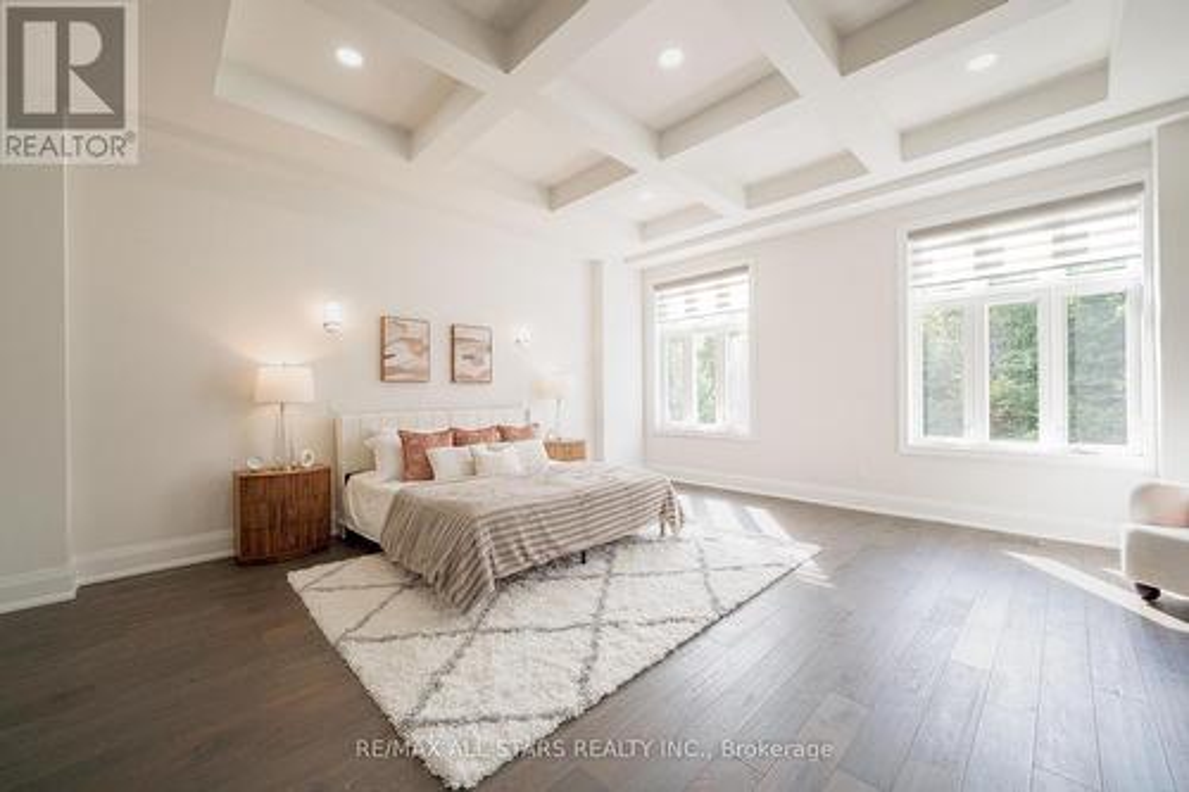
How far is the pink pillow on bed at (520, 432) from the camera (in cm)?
480.5
